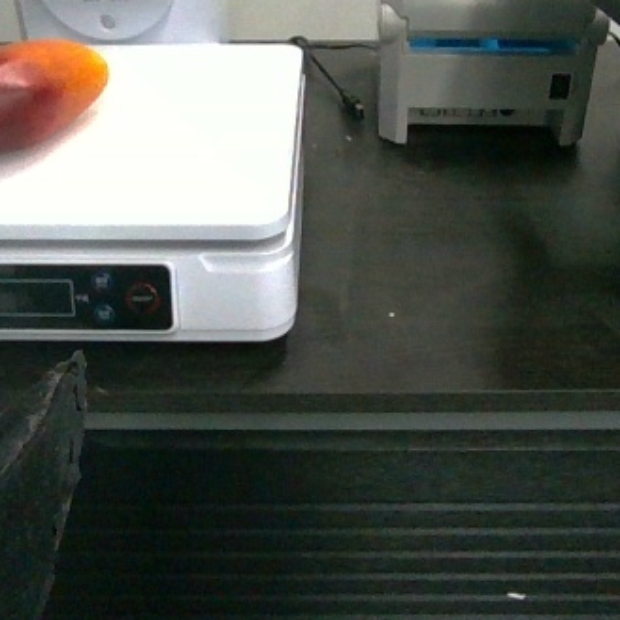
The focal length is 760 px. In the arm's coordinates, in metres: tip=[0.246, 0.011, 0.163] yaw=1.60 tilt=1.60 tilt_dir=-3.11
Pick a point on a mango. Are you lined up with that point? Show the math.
Mango: at (14, 95)
Going straight down, the gripper lands: below the image
Offset right in the image ≈ -0.182 m
Offset up in the image ≈ 0.318 m
Image right, in the arm's axes = (cos(yaw), sin(yaw)) = (cos(1.60), sin(1.60)) = (-0.029, 1.000)
Image up, in the arm's axes = (-sin(yaw), cos(yaw)) = (-1.000, -0.029)
Move = offset right · image right + offset up · image up = -0.182 · (-0.029, 1.000) + 0.318 · (-1.000, -0.029) = (-0.313, -0.191) m
Target = tip + move = (0.246, 0.011) + (-0.313, -0.191) = (-0.067, -0.180) m
Length of the move = √((-0.313)² + (-0.191)²) = 0.367 m
Lined up (within 0.02 m)? 0.367 ≥ 0.02, so no
